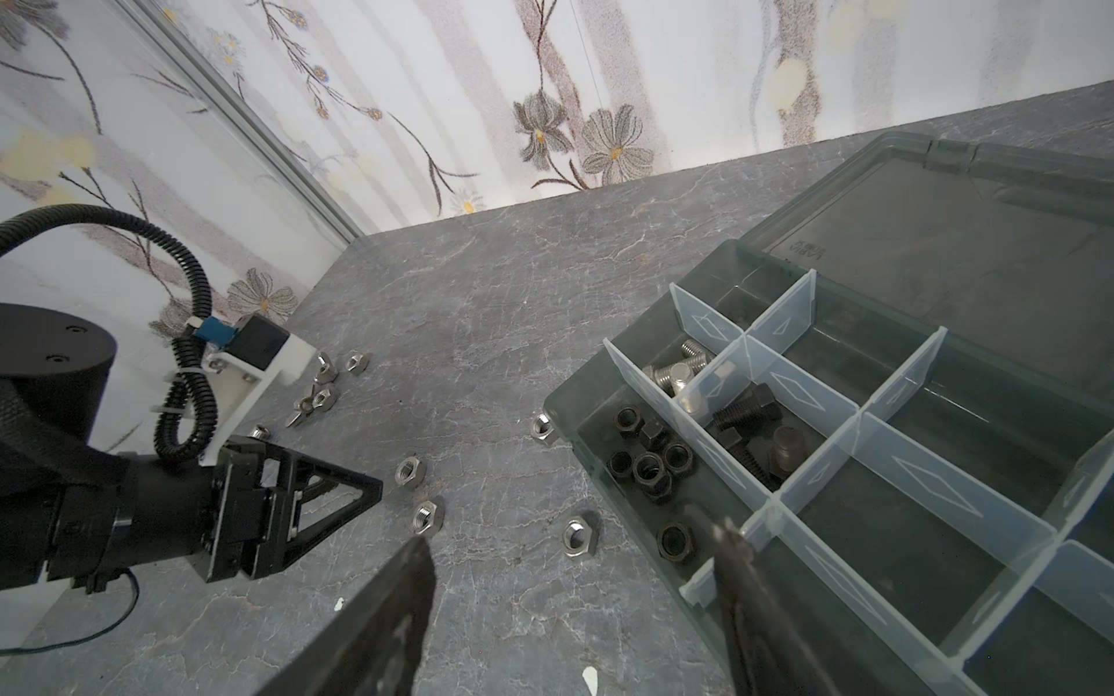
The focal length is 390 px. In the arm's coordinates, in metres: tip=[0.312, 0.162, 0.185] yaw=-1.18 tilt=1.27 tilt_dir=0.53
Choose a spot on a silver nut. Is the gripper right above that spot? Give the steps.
Silver nut: pixel (578, 535)
Where the gripper would land: (701, 657)
Gap right in the image ≈ -0.067 m
Gap up in the image ≈ 0.068 m
Image right, in the arm's axes = (cos(yaw), sin(yaw)) = (cos(-1.18), sin(-1.18)) = (0.381, -0.925)
Image up, in the arm's axes = (-sin(yaw), cos(yaw)) = (0.925, 0.381)
Move = gap right · image right + gap up · image up = -0.067 · (0.381, -0.925) + 0.068 · (0.925, 0.381) = (0.037, 0.088) m
Goal = tip + move = (0.312, 0.162) + (0.037, 0.088) = (0.349, 0.250) m
Length of the move = √(0.037² + 0.088²) = 0.095 m
Lined up (within 0.02 m)? 0.095 ≥ 0.02, so no
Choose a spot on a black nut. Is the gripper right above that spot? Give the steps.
Black nut: pixel (628, 416)
Where the gripper would land: (701, 657)
Gap right in the image ≈ -0.019 m
Gap up in the image ≈ 0.139 m
Image right, in the arm's axes = (cos(yaw), sin(yaw)) = (cos(-1.18), sin(-1.18)) = (0.381, -0.925)
Image up, in the arm's axes = (-sin(yaw), cos(yaw)) = (0.925, 0.381)
Move = gap right · image right + gap up · image up = -0.019 · (0.381, -0.925) + 0.139 · (0.925, 0.381) = (0.121, 0.071) m
Goal = tip + move = (0.312, 0.162) + (0.121, 0.071) = (0.433, 0.233) m
Length of the move = √(0.121² + 0.071²) = 0.140 m
Lined up (within 0.02 m)? 0.140 ≥ 0.02, so no
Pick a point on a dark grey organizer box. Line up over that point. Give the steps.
Dark grey organizer box: pixel (937, 554)
Where the gripper would land: (701, 657)
Gap right in the image ≈ 0.124 m
Gap up in the image ≈ 0.031 m
Image right, in the arm's axes = (cos(yaw), sin(yaw)) = (cos(-1.18), sin(-1.18)) = (0.381, -0.925)
Image up, in the arm's axes = (-sin(yaw), cos(yaw)) = (0.925, 0.381)
Move = gap right · image right + gap up · image up = 0.124 · (0.381, -0.925) + 0.031 · (0.925, 0.381) = (0.076, -0.103) m
Goal = tip + move = (0.312, 0.162) + (0.076, -0.103) = (0.388, 0.059) m
Length of the move = √(0.076² + (-0.103)²) = 0.128 m
Lined up before moving (within 0.02 m)? 0.128 ≥ 0.02, so no
